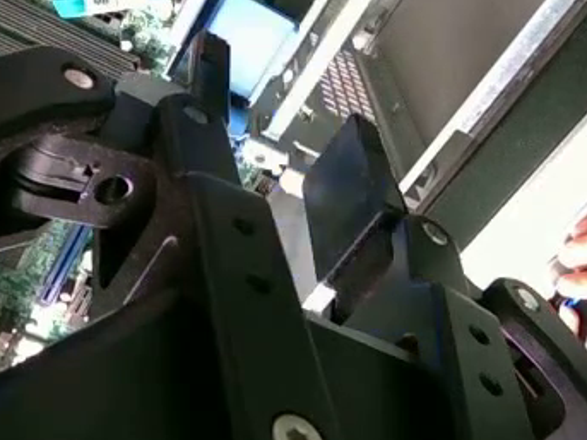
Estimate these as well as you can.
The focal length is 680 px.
Query: Next, the distance between the spot at [449, 175] and the spot at [106, 163]. Report lengths in millimetres. No need to be exact.
Result: 116 mm
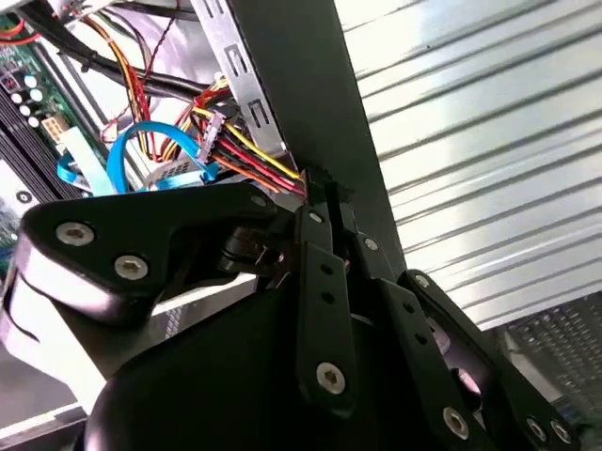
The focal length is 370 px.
Query: Next, the distance between the spot at [179, 374] and the spot at [556, 100]. Report lengths in millimetres. No need to be exact.
Result: 414 mm
